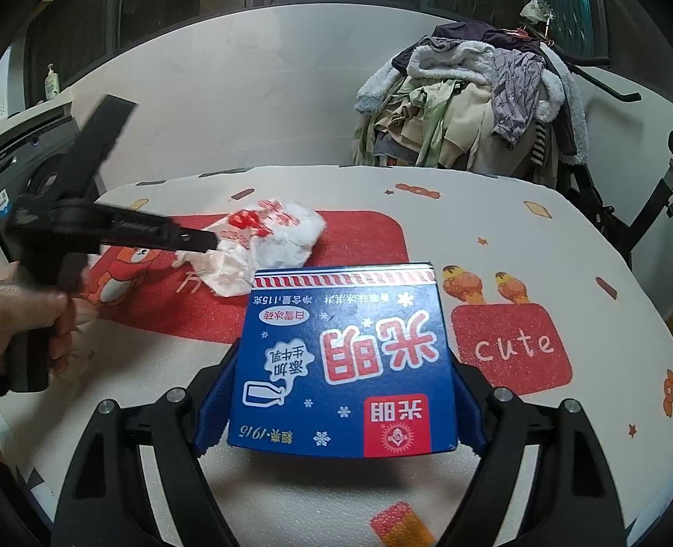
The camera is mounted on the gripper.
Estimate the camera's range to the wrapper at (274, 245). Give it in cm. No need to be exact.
Depth: 21 centimeters.
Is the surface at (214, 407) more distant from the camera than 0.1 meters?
no
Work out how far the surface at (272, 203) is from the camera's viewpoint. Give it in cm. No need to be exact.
Depth: 23 centimeters.
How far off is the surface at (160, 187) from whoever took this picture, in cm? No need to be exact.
42 centimeters.
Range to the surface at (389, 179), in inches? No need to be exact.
Depth: 14 inches.
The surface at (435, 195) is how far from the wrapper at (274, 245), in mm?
roughly 227 millimeters
